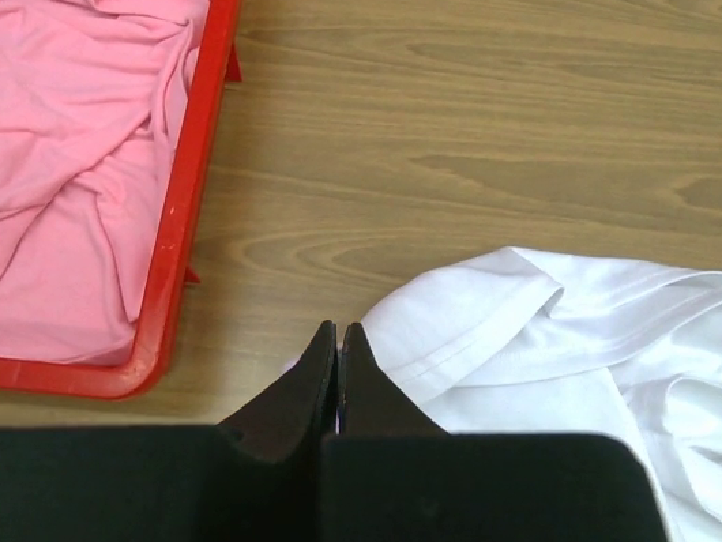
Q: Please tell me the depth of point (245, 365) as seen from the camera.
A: About 32 cm.
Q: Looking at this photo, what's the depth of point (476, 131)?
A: It's roughly 38 cm from the lens.
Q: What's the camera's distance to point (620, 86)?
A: It's roughly 40 cm from the lens.
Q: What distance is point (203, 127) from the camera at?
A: Roughly 28 cm.
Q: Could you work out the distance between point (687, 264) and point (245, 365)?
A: It's about 30 cm.
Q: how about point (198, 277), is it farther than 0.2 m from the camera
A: yes
